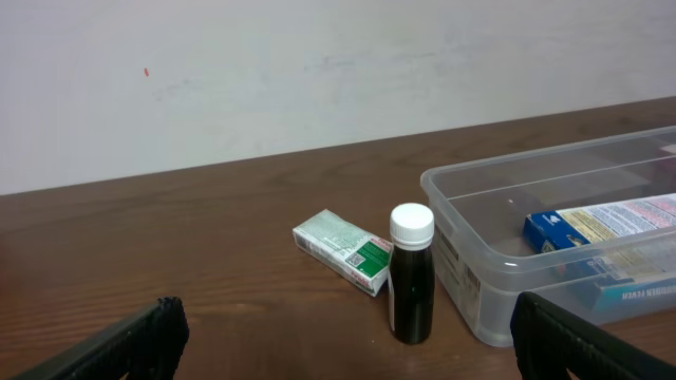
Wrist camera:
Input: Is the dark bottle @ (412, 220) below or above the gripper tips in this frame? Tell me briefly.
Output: In the frame, the dark bottle @ (412, 220) is above the gripper tips.
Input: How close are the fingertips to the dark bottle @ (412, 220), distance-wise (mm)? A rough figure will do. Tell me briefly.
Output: 141 mm in a straight line.
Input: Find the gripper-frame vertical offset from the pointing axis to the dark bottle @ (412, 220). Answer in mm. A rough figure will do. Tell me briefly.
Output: Shift 45 mm down.
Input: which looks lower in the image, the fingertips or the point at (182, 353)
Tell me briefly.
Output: The point at (182, 353) is lower in the image.
